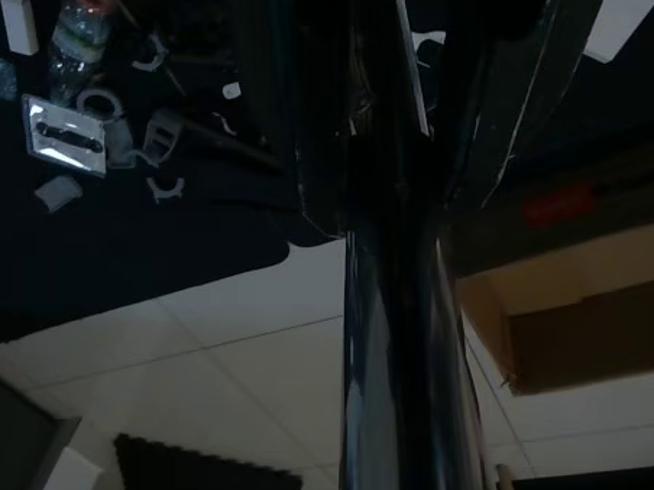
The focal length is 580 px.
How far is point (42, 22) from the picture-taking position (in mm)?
805

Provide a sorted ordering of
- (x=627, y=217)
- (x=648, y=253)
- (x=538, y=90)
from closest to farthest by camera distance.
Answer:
(x=538, y=90) → (x=627, y=217) → (x=648, y=253)

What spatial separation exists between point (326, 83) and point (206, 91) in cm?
80.7

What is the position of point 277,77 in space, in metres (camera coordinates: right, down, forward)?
(-0.006, -0.019, 0.069)

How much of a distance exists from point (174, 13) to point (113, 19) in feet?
0.287

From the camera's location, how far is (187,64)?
81.1 cm

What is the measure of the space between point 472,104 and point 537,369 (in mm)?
960

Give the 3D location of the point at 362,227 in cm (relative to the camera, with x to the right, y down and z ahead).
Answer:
(0.5, -0.3, 8.6)

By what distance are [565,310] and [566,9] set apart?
3.350ft

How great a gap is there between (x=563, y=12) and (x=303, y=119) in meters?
0.032

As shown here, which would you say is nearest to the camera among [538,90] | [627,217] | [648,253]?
[538,90]

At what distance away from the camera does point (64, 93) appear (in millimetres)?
848

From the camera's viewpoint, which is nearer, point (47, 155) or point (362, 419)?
point (362, 419)

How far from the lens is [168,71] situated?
2.704 ft

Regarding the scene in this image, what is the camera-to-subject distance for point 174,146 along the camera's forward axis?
2.922 ft

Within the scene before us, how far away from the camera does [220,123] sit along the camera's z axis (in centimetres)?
85.8

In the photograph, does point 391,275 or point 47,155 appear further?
point 47,155

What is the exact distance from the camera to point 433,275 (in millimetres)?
80

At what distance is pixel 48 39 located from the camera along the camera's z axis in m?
0.819

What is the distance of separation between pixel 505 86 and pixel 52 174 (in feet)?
3.392

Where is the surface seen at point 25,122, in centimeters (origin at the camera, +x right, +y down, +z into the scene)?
(-46.2, -18.8, 90.5)

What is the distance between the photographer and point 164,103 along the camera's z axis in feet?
2.811
